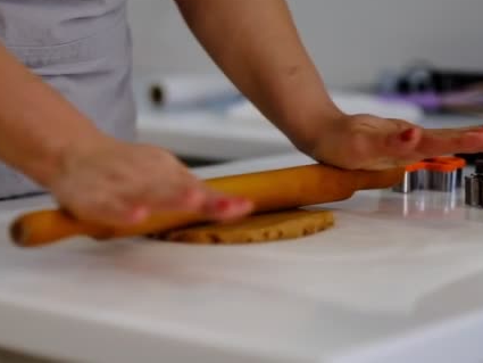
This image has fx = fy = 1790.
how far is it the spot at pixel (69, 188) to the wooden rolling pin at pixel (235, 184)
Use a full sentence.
A straight line from the spot at pixel (69, 188) to the wooden rolling pin at pixel (235, 184) would be 0.25 meters long.
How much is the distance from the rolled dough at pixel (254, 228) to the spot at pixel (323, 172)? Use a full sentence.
Between the rolled dough at pixel (254, 228) and the spot at pixel (323, 172), the distance is 0.16 meters.
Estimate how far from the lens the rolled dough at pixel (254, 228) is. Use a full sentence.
The distance from the camera to the rolled dough at pixel (254, 228) comes out to 1.63 meters.
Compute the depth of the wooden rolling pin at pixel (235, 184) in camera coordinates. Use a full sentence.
In camera coordinates, the wooden rolling pin at pixel (235, 184) has a depth of 1.67 meters.
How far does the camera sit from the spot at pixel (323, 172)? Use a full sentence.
Along the camera's viewing axis, the spot at pixel (323, 172) is 1.76 meters out.
